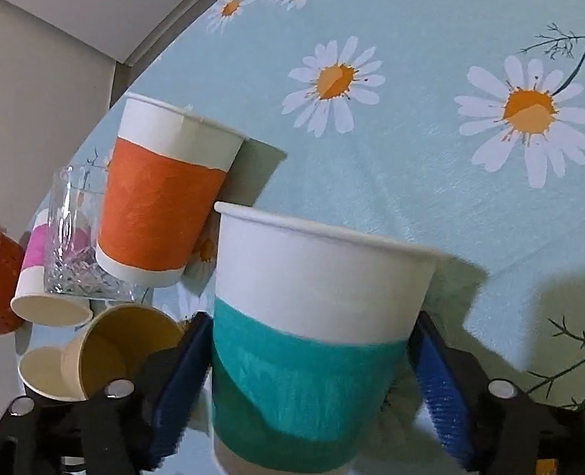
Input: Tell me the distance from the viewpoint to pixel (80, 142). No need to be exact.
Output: The depth of pixel (80, 142) is 1.05 meters.
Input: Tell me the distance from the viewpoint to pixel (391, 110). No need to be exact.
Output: The depth of pixel (391, 110) is 0.15 meters.
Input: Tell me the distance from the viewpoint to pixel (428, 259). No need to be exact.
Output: The depth of pixel (428, 259) is 0.09 meters.
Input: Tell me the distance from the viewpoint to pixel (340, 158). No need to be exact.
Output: The depth of pixel (340, 158) is 0.16 meters.
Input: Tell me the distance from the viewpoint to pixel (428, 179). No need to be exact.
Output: The depth of pixel (428, 179) is 0.14 meters.
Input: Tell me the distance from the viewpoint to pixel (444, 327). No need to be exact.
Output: The depth of pixel (444, 327) is 0.12 meters.
